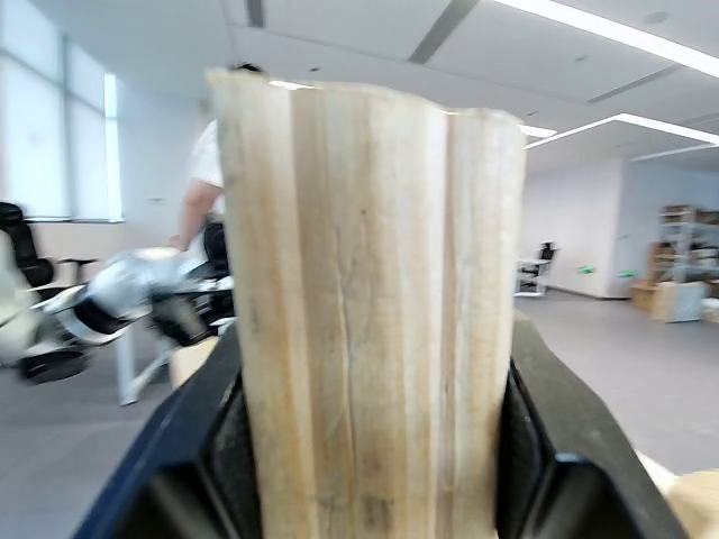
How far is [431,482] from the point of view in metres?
0.06

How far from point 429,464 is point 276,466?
0.03 meters

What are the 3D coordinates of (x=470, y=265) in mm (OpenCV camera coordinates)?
(16, -3, 58)

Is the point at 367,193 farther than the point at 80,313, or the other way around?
the point at 80,313

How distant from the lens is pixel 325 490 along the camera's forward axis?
6.4cm

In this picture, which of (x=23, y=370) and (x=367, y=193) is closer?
(x=367, y=193)

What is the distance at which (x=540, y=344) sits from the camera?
2.79 inches

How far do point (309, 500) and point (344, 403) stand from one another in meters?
0.02

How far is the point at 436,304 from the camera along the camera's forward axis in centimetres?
5.7

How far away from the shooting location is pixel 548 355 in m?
0.07

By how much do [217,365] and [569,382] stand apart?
6.3 centimetres

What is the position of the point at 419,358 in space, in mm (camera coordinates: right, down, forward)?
(8, 13, 58)

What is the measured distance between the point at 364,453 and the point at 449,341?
2.5 cm

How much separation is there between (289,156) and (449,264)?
0.03 meters

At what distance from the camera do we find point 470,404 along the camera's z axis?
0.198 feet

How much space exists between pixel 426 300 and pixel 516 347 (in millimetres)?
26

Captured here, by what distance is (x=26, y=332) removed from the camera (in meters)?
0.35

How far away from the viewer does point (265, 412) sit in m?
0.06

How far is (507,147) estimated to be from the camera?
57 mm

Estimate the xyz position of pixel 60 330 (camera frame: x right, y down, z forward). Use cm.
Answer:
(-33.5, 4.9, 36.2)

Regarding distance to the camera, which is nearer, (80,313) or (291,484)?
(291,484)
